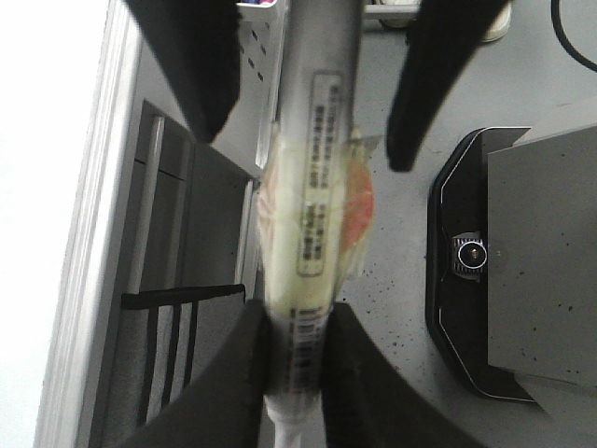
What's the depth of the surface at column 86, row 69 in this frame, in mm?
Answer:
247 millimeters
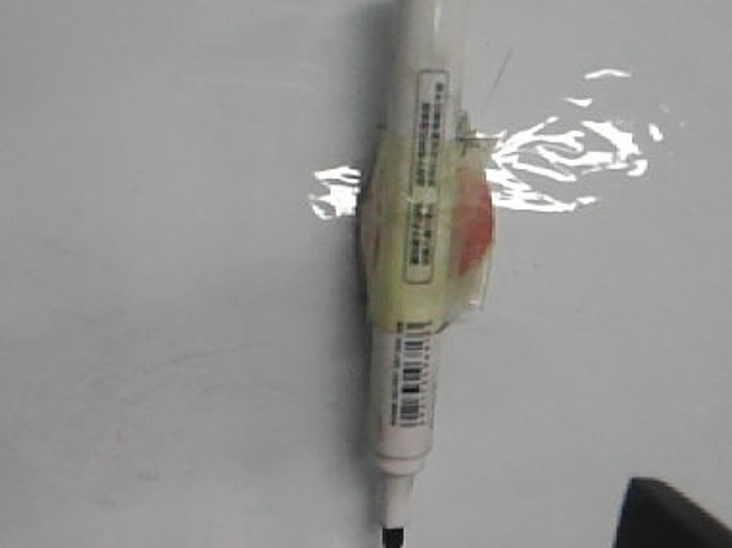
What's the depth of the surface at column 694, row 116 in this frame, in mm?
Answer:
224 millimeters
